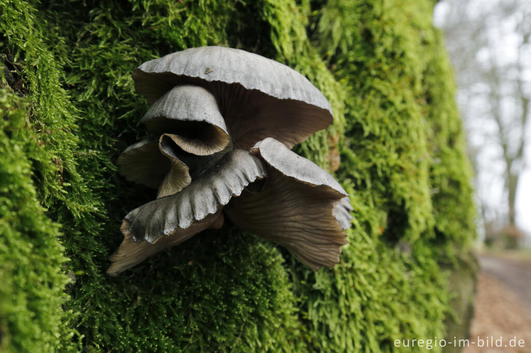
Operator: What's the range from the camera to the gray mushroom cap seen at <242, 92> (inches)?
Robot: Maybe 7.0 in.
